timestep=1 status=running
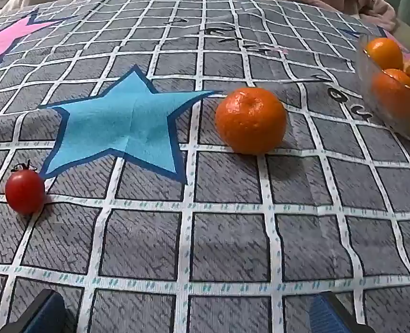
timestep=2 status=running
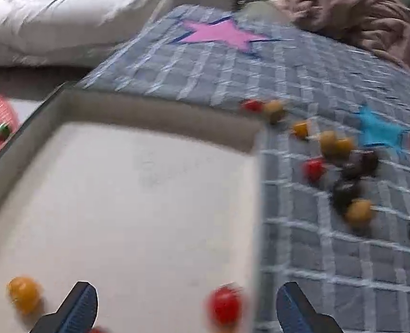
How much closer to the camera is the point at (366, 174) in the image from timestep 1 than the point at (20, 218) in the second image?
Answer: 28 millimeters
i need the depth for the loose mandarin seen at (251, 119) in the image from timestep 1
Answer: 150 millimeters
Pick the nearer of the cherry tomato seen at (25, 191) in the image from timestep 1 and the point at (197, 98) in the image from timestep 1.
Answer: the cherry tomato seen at (25, 191) in the image from timestep 1
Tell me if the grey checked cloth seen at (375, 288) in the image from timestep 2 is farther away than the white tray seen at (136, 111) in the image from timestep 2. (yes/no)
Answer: no
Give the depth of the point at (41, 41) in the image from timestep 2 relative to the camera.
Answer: 1098 millimeters
